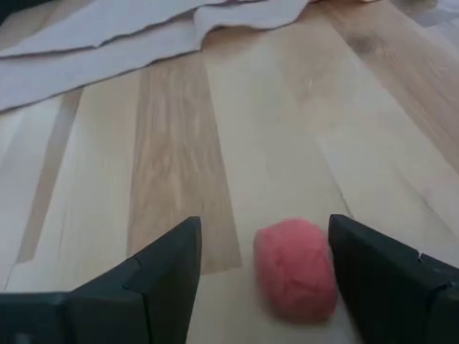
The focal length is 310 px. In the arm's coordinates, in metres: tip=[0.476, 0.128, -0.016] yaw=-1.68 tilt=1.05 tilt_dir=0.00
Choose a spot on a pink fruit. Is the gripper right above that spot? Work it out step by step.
Pink fruit: pixel (295, 268)
Going straight down, the gripper lands at: (266, 225)
Error right in the image ≈ 0.008 m
Error up in the image ≈ -0.017 m
Image right, in the arm's axes = (cos(yaw), sin(yaw)) = (cos(-1.68), sin(-1.68)) = (-0.109, -0.994)
Image up, in the arm's axes = (-sin(yaw), cos(yaw)) = (0.994, -0.109)
Move = error right · image right + error up · image up = 0.008 · (-0.109, -0.994) + (-0.017) · (0.994, -0.109) = (-0.018, -0.006) m
New position = tip + move = (0.476, 0.128) + (-0.018, -0.006) = (0.458, 0.122) m
Distance to move = √((-0.018)² + (-0.006)²) = 0.019 m
Lined up (within 0.02 m)? 0.019 < 0.02, so yes
